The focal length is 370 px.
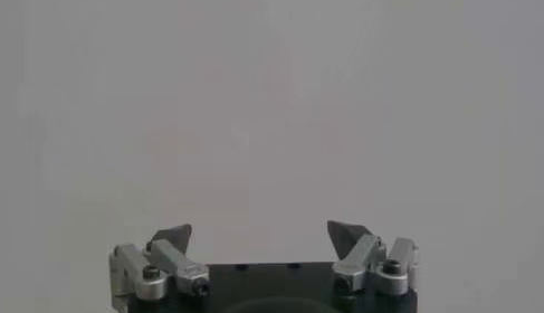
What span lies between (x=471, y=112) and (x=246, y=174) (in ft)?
0.90

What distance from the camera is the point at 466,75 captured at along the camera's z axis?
44.0 centimetres

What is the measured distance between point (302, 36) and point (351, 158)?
16.4cm

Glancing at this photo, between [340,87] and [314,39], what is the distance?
0.228 feet

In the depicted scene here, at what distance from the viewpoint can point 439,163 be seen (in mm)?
439

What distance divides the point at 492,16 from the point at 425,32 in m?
0.08

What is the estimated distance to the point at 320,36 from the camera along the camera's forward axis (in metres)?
0.46

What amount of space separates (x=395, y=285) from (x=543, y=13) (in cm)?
45.9

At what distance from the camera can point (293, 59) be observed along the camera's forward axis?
1.517ft

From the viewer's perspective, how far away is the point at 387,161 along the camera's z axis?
43.6 cm

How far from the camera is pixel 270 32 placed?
461 millimetres

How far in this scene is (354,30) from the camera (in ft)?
1.51

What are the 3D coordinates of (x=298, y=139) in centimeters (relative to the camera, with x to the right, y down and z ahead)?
(3.2, -2.1, 45.1)

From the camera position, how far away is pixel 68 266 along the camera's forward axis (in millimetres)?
443

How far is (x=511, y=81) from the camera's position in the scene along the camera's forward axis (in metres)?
0.45

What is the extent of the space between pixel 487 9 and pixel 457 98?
0.373 ft

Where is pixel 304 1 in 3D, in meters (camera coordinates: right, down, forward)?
(0.040, -0.195, 0.464)

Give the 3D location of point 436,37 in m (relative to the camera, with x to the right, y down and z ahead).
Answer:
(0.194, -0.141, 0.444)
